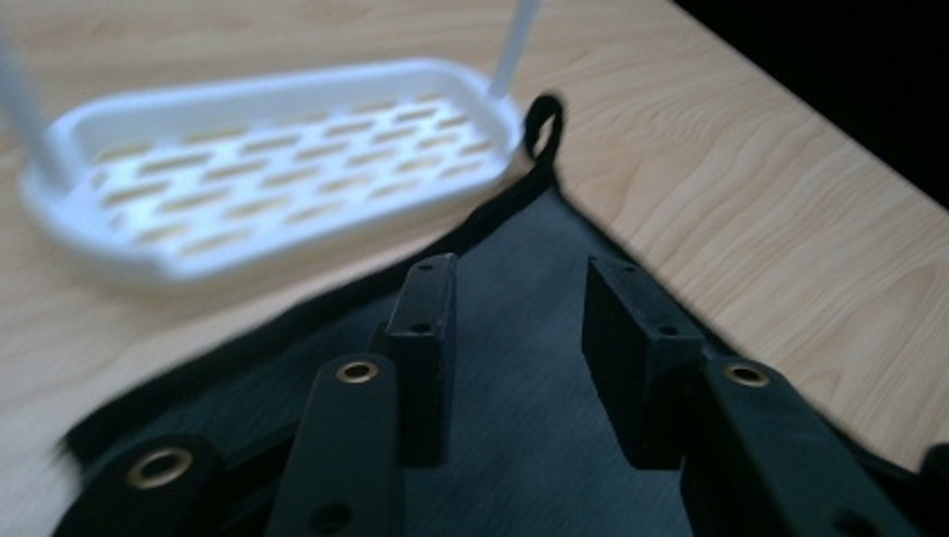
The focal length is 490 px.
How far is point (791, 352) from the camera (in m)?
0.209
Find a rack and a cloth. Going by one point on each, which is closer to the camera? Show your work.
Rack: pixel (269, 168), depth ~ 17.0 cm
Cloth: pixel (538, 493), depth ~ 13.5 cm
Comparison: 13.5 < 17.0
Closer: cloth
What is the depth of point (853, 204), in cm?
30.3
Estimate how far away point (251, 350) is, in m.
0.143
